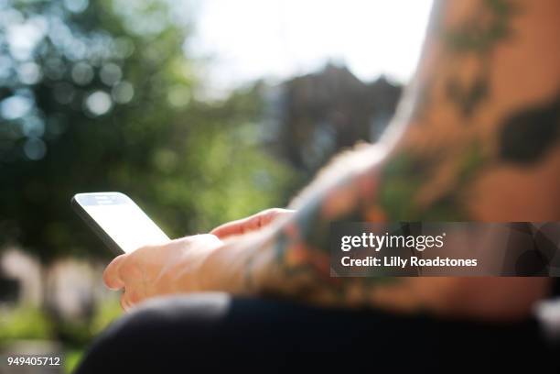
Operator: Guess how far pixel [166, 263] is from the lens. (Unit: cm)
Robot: Approx. 84.2cm.
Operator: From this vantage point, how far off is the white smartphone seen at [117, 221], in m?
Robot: Approx. 1.097m.
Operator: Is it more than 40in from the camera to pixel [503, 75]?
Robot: No.
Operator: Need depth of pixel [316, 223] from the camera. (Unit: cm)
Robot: Approx. 69.8cm.
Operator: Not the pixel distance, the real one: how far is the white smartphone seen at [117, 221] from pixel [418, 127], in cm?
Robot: Approx. 47.7cm.
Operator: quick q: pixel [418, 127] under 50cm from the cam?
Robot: No.
